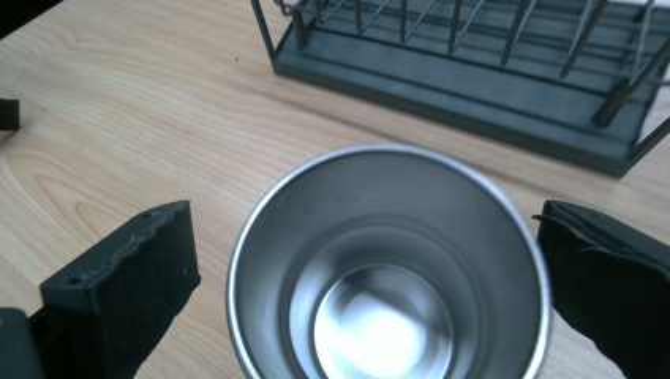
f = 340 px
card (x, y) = No card visible.
depth at the cup at (387, 267) (mm) = 126
the point at (223, 256) depth (from camera) (mm) = 187
the point at (530, 45) z-depth (mm) = 198
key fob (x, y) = Not visible.
